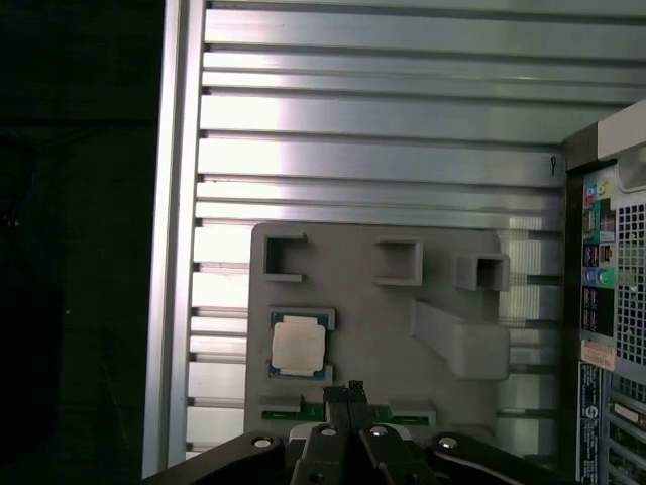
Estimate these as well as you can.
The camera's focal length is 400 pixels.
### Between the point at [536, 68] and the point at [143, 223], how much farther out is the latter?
Approximately 33.1 in

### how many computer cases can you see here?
just one

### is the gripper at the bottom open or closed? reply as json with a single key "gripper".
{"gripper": "closed"}

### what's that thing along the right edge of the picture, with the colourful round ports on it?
it's a desktop computer case, seen from the side with its ports.

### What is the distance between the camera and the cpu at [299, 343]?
Approximately 13.1 in

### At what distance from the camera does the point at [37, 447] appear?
Approximately 46.4 in

